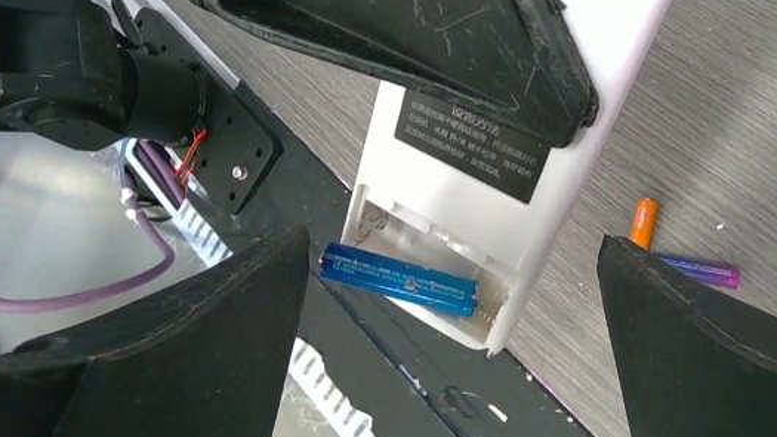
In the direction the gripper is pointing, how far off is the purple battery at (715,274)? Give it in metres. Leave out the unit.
0.059

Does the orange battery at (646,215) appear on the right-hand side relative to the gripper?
Yes.

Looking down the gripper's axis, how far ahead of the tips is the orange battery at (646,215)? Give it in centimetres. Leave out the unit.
9.1

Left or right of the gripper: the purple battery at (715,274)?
right

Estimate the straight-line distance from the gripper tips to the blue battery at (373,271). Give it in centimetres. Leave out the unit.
2.2

